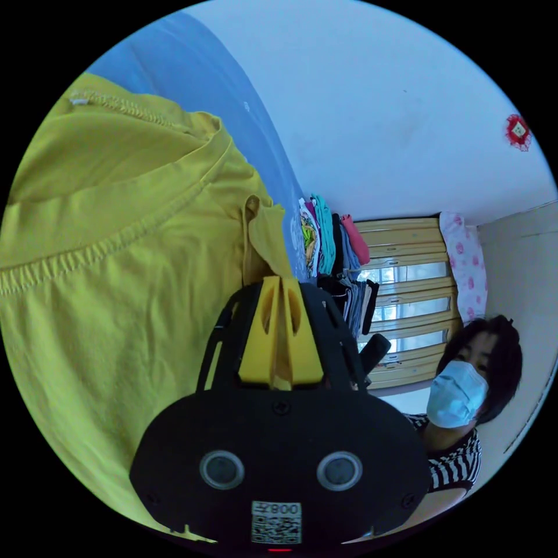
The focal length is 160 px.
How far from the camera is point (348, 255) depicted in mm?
1109

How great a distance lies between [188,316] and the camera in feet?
0.380

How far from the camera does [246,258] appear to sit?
0.193 metres

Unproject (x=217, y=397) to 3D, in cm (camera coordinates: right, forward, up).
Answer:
(-2.3, 4.8, -4.2)

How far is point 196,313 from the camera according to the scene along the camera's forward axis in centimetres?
12.5

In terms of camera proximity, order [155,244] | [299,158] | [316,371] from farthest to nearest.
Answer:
[299,158] > [155,244] > [316,371]

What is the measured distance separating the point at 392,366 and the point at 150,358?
7.337 ft

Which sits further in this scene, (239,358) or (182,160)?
(182,160)

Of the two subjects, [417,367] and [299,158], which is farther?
[417,367]

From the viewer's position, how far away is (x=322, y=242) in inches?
28.81

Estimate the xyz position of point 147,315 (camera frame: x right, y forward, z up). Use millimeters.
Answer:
(-84, 81, -20)

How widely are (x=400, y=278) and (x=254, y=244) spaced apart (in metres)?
1.841

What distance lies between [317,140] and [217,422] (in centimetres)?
77.3

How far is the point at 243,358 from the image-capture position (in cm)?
6.7

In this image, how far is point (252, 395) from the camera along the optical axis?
0.163ft

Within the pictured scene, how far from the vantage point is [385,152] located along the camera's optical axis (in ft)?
1.628

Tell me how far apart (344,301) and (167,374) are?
1118mm

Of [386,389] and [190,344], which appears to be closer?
[190,344]

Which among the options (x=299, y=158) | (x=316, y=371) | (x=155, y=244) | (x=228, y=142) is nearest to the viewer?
(x=316, y=371)

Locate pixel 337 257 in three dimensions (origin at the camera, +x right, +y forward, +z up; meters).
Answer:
(0.417, 1.137, 0.191)

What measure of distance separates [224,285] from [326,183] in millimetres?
975

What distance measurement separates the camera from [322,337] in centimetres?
7.6

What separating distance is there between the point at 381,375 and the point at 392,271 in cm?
125.8
